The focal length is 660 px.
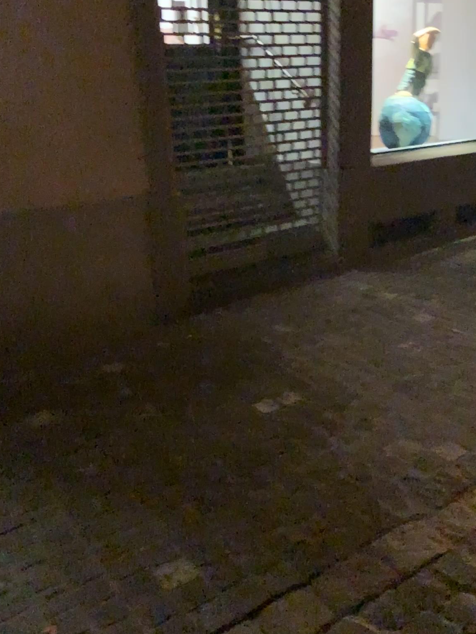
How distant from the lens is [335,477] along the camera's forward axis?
91.2 inches

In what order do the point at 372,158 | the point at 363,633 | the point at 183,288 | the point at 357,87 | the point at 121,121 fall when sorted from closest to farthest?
the point at 363,633 → the point at 121,121 → the point at 183,288 → the point at 357,87 → the point at 372,158

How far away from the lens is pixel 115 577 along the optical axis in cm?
197

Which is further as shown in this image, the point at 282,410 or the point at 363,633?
the point at 282,410

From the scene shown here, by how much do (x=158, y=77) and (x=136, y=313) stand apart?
123 centimetres

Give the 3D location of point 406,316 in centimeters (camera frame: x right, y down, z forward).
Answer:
(90, 0, 352)

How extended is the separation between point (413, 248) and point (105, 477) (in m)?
2.96

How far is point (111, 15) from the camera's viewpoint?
10.2 ft

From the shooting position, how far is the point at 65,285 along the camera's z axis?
3323 mm

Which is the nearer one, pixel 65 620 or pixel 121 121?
pixel 65 620

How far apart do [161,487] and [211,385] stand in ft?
2.39

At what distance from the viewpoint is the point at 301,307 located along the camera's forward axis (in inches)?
148

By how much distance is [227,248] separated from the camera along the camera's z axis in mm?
4030

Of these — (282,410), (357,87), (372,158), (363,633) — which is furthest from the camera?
(372,158)

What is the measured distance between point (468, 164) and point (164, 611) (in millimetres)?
4117

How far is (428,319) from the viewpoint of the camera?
3.46 metres

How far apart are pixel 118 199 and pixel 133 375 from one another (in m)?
0.92

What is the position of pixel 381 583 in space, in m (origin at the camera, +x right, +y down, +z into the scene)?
(0.41, 0.75, 1.87)

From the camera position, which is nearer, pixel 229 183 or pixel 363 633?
pixel 363 633

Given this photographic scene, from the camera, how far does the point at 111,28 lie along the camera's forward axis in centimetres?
312

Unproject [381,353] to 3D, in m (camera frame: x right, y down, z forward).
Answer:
(0.69, 0.18, 3.15)

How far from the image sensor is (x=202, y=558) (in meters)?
2.01

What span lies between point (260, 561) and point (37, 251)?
1904 mm
